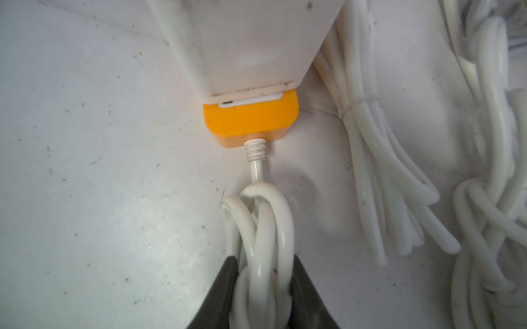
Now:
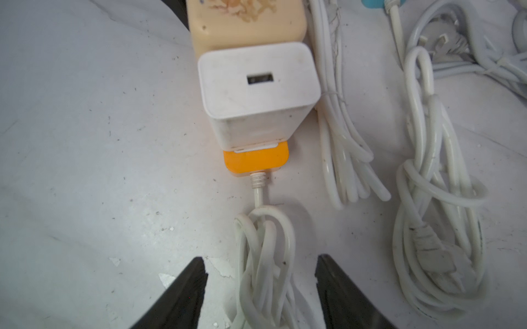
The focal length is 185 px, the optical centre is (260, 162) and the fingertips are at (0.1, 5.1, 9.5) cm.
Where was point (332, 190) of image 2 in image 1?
[373, 230]
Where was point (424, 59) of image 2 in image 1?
[500, 35]
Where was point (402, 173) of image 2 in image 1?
[466, 202]
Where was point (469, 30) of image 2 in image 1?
out of view
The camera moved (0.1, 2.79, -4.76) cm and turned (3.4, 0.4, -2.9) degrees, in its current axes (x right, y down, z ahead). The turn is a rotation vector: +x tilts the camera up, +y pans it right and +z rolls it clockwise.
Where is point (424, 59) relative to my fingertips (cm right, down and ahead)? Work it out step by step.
Same point in image 1: (500, 35)
Lens distortion: small
Without the rotation = (500, 35) rotated by (-3.4, -0.4, 2.9) degrees = (494, 63)
Disparity in x = 494 − 424 = 70 px
Pixels from centre = 494 − 260 = 234 px
Depth = (focal length × move right − pixels from centre × move ahead) ÷ disparity = (185 × 0.1 − 234 × (-4.76)) ÷ 70 = (18.5 − (-1113.84)) ÷ 70 = 1132.34 ÷ 70 = 16.2 cm
Right of the camera ≈ 14.4 cm
Down from the camera ≈ -8.5 cm
From the fingertips = (right, down, depth) − fingertips = (14.4, -8.5, 16.2) − (0.1, 5.1, 9.5) = (14.3, -13.6, 6.7) cm
Between the fingers? no
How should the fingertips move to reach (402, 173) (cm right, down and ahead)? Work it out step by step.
Same point in image 1: (466, 202)
Lens distortion: small
Without the rotation = (466, 202) rotated by (-3.4, -0.4, 2.9) degrees = (464, 224)
Disparity in x = 464 − 402 = 62 px
Pixels from centre = 464 − 260 = 204 px
Depth = (focal length × move right − pixels from centre × move ahead) ÷ disparity = (185 × 0.1 − 204 × (-4.76)) ÷ 62 = (18.5 − (-971.04)) ÷ 62 = 989.54 ÷ 62 = 16.0 cm
Right of the camera = (x − centre x) × depth ÷ focal length = (402 − 260) × 16.0 ÷ 185 = 12.3 cm
Down from the camera = (y − centre y) × depth ÷ focal length = (173 − 162) × 16.0 ÷ 185 = 1.0 cm
From the fingertips = (right, down, depth) − fingertips = (12.3, 1.0, 16.0) − (0.1, 5.1, 9.5) = (12.2, -4.1, 6.5) cm
Between the fingers? no
